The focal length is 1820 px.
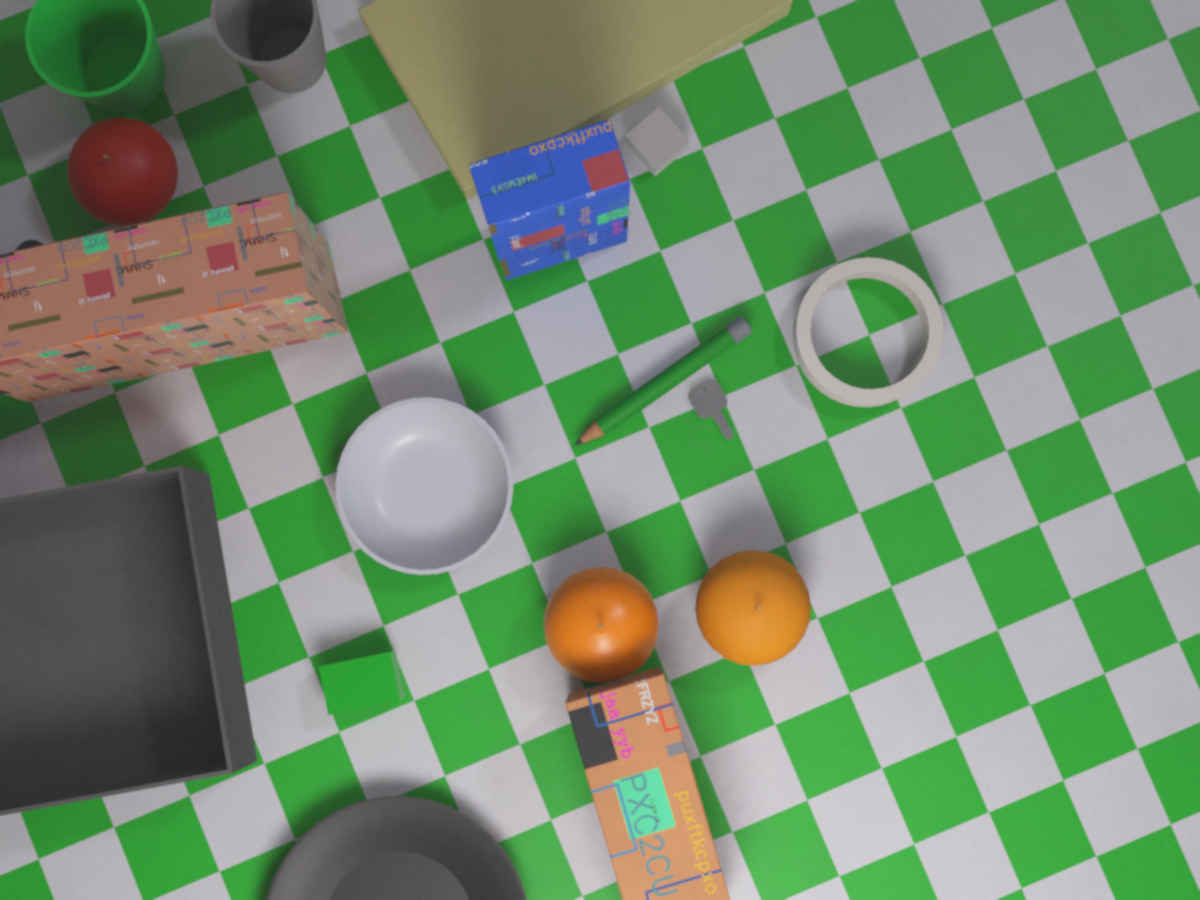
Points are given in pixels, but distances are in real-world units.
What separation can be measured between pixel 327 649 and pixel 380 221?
0.281 metres

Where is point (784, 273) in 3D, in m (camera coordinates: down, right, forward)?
(-0.116, 0.121, 1.191)

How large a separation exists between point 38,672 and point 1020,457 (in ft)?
2.130

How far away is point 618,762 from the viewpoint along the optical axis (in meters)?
1.079

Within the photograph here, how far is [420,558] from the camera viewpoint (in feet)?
3.814

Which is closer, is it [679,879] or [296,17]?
[679,879]

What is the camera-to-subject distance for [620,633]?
1.109m

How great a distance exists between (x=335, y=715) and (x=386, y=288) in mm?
279

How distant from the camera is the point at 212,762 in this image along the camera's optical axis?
1.166 metres

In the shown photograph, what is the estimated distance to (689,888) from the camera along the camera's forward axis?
1073 mm

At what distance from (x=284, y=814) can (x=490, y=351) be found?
1.070ft

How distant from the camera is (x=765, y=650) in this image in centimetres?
111.6

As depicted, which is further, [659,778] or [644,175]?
[644,175]

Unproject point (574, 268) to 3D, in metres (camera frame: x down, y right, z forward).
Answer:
(-0.119, -0.017, 1.192)

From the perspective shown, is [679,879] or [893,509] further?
[893,509]

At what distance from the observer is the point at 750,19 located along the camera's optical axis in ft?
3.851

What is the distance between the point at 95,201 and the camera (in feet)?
3.750

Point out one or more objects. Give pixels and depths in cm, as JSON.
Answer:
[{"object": "box", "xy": [555, 199], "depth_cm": 101.5}]
